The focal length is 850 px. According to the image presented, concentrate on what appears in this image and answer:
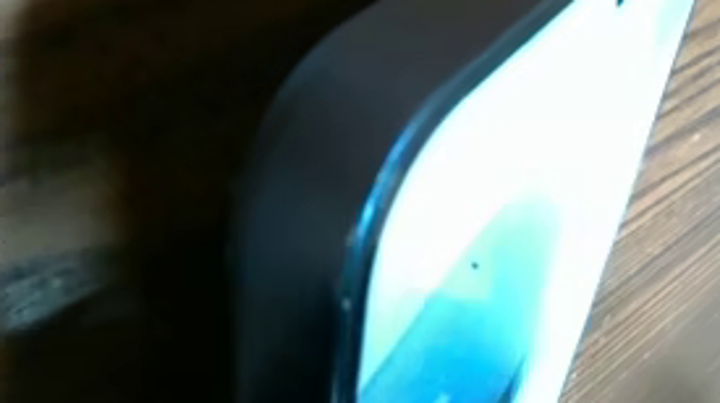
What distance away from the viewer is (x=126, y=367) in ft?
0.252

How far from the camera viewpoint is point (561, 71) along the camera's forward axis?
0.071m

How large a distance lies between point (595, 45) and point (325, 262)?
0.038 metres

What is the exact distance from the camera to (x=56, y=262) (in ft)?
0.214

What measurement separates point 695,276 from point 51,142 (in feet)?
0.557

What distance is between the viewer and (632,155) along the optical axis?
4.29 inches

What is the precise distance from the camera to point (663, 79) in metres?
0.104

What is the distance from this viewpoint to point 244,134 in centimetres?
7.1

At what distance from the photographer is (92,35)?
5.7cm

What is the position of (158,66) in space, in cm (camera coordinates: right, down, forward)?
(-1.4, -1.0, 6.1)

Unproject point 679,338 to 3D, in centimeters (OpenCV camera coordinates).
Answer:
(8.4, 3.6, 21.8)

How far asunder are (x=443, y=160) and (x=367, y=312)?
0.012 metres

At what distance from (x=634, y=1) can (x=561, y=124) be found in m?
0.014

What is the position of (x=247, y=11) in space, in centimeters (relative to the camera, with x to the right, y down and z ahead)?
(-0.8, -1.4, 6.4)

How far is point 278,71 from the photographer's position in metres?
0.070

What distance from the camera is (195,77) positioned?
64 mm

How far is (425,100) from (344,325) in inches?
0.59
